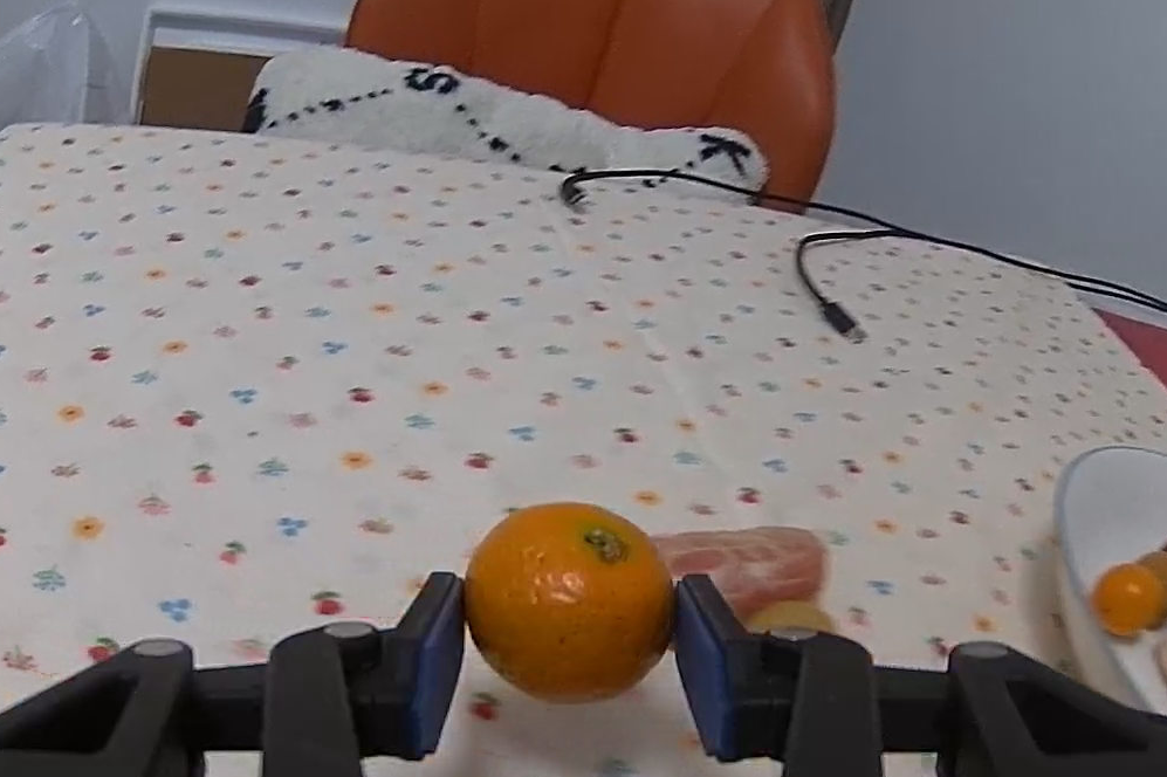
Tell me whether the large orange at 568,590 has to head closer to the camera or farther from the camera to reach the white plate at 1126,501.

farther

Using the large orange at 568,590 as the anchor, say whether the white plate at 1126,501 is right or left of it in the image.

right

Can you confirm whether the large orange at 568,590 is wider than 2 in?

no

